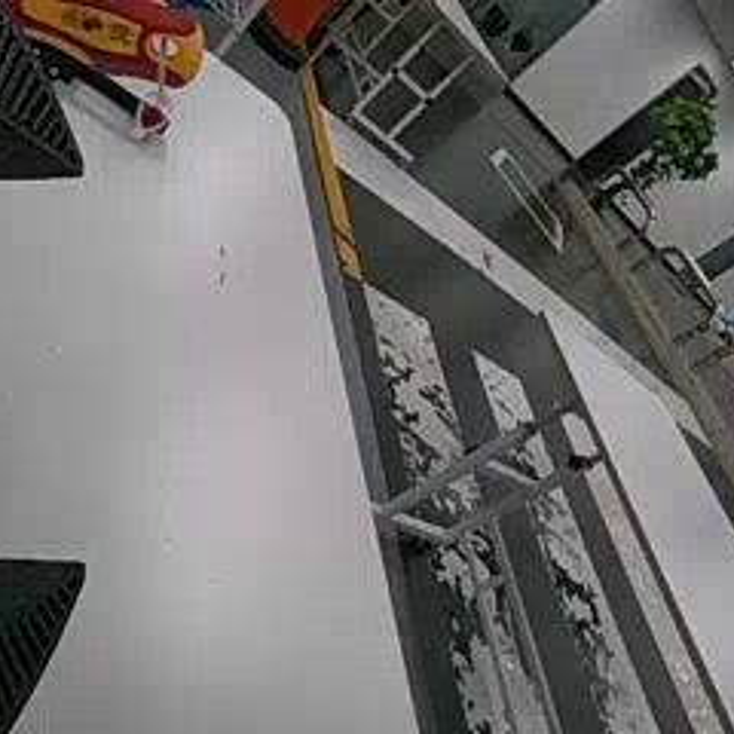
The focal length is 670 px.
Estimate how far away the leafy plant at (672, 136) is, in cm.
692.9
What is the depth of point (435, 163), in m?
4.459
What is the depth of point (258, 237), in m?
0.679
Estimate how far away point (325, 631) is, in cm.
44.2
